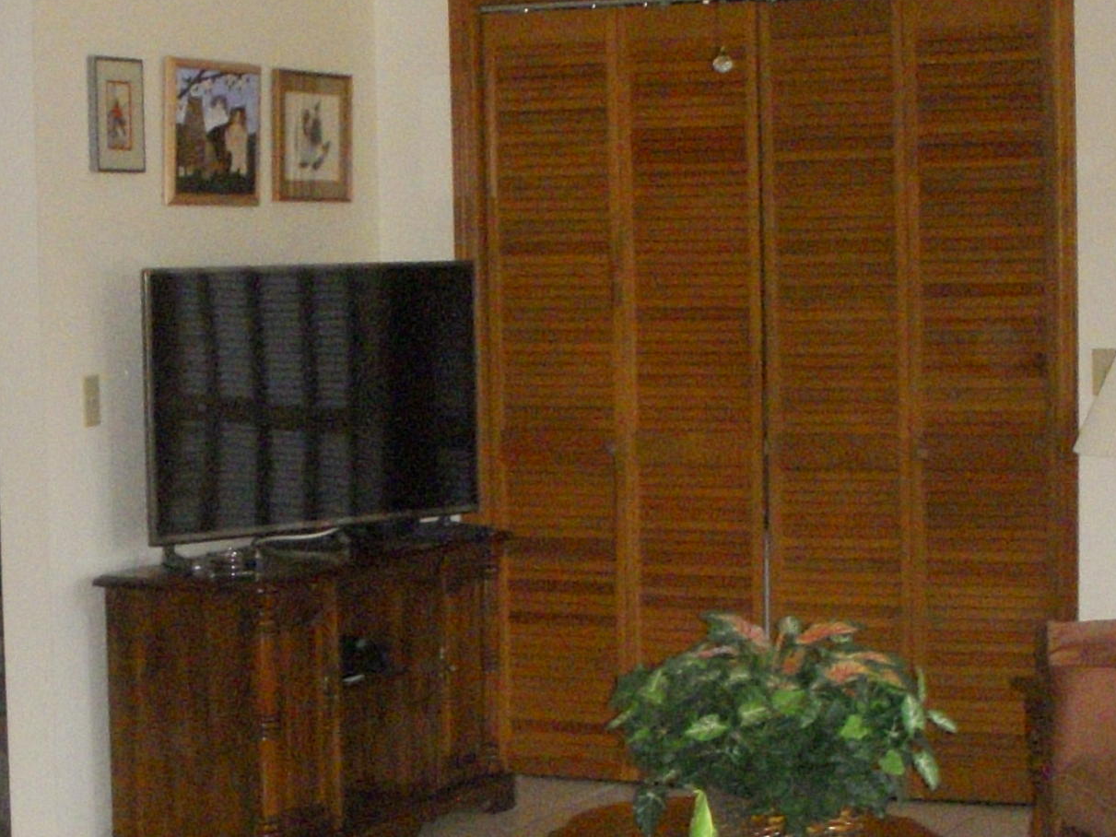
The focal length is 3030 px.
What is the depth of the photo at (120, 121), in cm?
685.4
